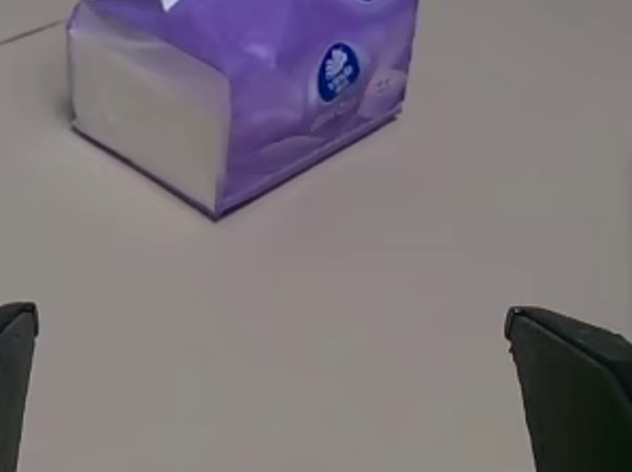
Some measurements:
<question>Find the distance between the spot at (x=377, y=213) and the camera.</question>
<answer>0.330 m.</answer>
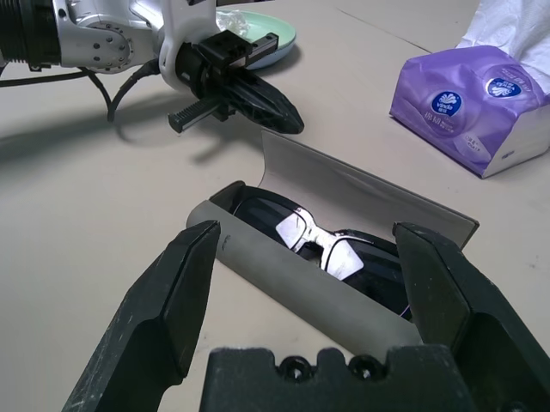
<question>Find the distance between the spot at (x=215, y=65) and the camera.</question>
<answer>0.267 m.</answer>
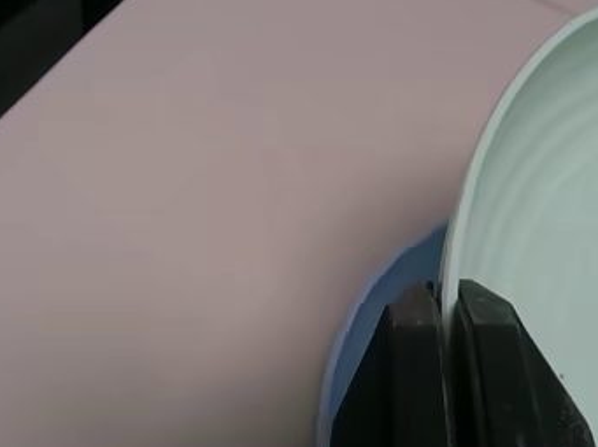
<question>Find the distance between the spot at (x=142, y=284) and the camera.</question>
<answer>0.220 m.</answer>
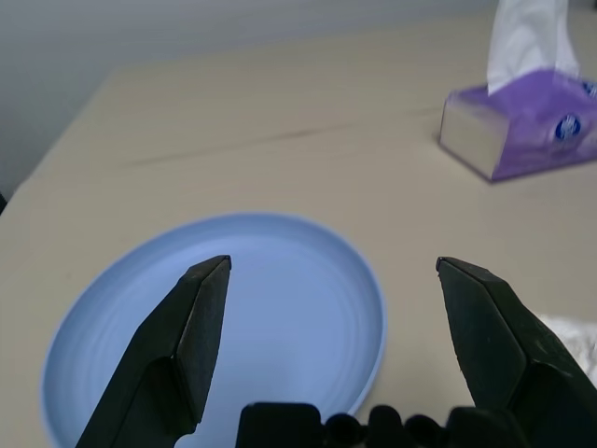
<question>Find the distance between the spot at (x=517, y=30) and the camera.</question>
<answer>0.316 m.</answer>
